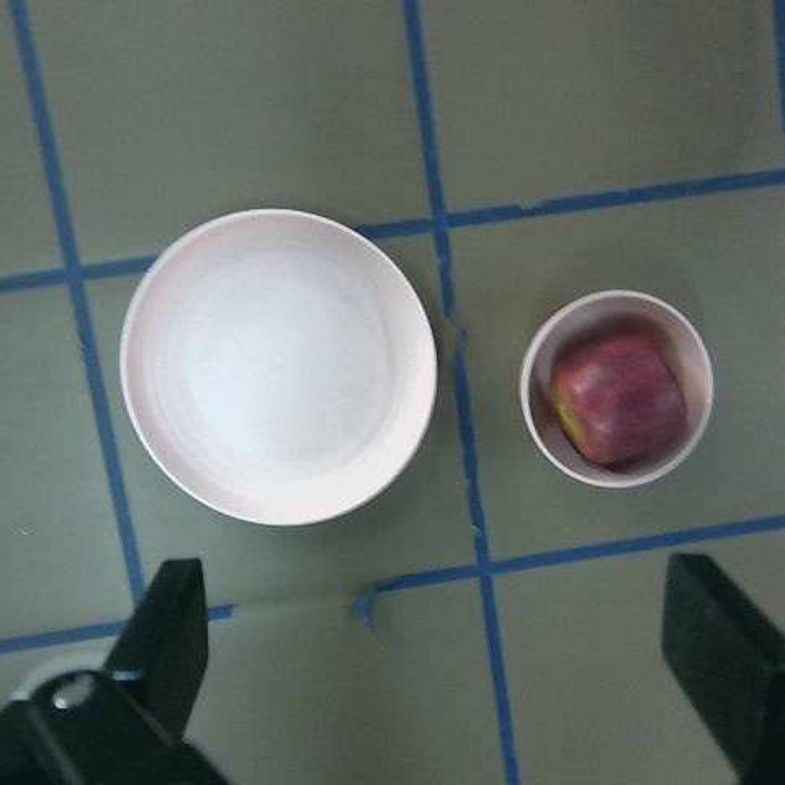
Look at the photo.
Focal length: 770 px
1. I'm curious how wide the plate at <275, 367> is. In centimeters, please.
~19.7 cm
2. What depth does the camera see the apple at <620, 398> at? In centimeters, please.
~45.1 cm
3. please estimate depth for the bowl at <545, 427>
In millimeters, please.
~485 mm
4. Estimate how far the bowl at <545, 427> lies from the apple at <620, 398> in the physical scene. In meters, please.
~0.054 m
